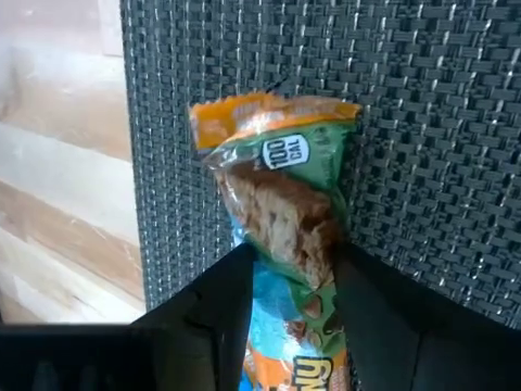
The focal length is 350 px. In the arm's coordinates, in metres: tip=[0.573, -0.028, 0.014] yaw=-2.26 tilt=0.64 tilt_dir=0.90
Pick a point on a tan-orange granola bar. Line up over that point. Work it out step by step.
Tan-orange granola bar: at (283, 196)
Going straight down, the gripper lands at: (296, 259)
Offset right in the image ≈ 0.003 m
Offset up in the image ≈ 0.026 m
Image right, in the arm's axes = (cos(yaw), sin(yaw)) = (cos(-2.26), sin(-2.26)) = (-0.636, -0.772)
Image up, in the arm's axes = (-sin(yaw), cos(yaw)) = (0.772, -0.636)
Move = offset right * image right + offset up * image up = 0.003 * (-0.636, -0.772) + 0.026 * (0.772, -0.636) = (0.018, -0.019) m
Goal = tip + move = (0.573, -0.028) + (0.018, -0.019) = (0.591, -0.047) m
Distance to move = sqrt(0.018^2 + (-0.019)^2) = 0.026 m
Already lined up (within 0.02 m)? 0.026 >= 0.02, so no
